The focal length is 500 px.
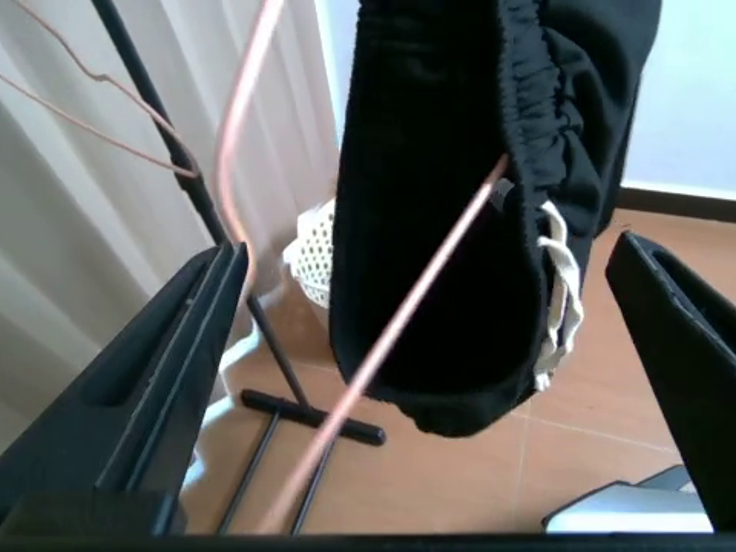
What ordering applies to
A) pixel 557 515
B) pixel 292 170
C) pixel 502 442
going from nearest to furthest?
pixel 557 515 → pixel 502 442 → pixel 292 170

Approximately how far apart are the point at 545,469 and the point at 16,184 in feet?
3.883

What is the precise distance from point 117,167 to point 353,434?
81.0 cm

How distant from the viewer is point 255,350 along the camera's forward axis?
1.503 metres

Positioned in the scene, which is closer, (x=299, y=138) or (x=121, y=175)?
(x=121, y=175)

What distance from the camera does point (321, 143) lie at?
172.0 centimetres

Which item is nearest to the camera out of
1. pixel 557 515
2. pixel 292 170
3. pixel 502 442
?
pixel 557 515

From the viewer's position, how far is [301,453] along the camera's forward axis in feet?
4.166

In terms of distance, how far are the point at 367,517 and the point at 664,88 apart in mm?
1373

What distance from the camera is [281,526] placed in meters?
1.158

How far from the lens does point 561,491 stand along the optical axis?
1.118m

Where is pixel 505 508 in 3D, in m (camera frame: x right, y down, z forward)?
(0.312, 0.529, 1.114)

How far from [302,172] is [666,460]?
128.8 centimetres

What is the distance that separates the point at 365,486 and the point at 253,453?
310 mm

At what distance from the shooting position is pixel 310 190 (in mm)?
1702

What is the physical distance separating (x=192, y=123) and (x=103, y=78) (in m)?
0.294

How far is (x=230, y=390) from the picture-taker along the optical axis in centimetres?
142.0

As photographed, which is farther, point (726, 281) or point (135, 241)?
point (726, 281)

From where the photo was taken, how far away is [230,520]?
46.88 inches

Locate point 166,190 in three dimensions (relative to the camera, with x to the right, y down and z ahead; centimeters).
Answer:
(-42.0, -17.8, 105.7)

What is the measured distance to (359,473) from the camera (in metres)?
1.215

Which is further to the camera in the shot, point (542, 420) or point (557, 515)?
point (542, 420)

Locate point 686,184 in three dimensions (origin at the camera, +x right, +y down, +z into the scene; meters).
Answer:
(1.011, -0.290, 1.530)
